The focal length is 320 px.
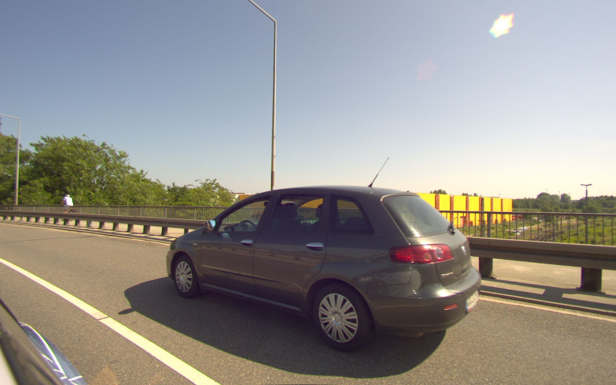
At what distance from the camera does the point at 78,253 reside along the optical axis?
882 cm

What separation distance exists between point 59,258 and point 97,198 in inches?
1152

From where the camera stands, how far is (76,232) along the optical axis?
1454 cm

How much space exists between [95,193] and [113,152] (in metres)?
5.28

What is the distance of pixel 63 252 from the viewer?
29.5ft

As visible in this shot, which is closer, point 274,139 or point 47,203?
point 274,139

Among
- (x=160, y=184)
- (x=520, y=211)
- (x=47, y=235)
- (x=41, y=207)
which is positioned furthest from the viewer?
(x=160, y=184)

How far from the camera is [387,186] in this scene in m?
3.00

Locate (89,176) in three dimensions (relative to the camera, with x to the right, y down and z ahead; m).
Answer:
(-21.82, -1.48, 32.61)

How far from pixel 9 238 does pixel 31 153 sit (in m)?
31.7

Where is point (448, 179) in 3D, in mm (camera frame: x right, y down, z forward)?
(1370, -109, 3028)

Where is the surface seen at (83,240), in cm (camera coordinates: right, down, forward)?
(-830, 179, 1211)

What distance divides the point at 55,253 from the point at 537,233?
1095 cm

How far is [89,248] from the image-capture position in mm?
9898

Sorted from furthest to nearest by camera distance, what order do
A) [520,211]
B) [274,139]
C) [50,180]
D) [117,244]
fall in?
1. [50,180]
2. [274,139]
3. [117,244]
4. [520,211]

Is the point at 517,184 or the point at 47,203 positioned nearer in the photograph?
the point at 517,184

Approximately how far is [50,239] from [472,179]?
14.9m

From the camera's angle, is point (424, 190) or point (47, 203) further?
point (47, 203)

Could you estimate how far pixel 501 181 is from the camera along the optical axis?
9.05ft

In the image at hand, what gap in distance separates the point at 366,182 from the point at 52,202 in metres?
35.3

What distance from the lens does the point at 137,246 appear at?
10.2m

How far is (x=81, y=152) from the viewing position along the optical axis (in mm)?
32389

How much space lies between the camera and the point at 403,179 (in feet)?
10.9
